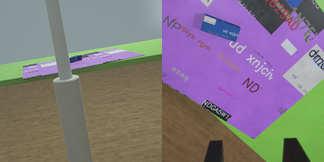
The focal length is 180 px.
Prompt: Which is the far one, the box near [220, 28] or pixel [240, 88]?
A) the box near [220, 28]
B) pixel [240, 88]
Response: B

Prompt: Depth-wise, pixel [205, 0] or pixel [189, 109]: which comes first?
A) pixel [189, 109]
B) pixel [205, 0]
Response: B

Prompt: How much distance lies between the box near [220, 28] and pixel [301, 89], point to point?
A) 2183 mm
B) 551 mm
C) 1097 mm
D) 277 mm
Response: D

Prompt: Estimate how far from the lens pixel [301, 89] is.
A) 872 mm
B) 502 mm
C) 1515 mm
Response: B

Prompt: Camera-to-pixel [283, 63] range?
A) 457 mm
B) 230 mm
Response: A

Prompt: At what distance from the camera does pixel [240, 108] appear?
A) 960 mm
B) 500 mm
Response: B

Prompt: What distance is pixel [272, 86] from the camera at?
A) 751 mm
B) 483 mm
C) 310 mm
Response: B

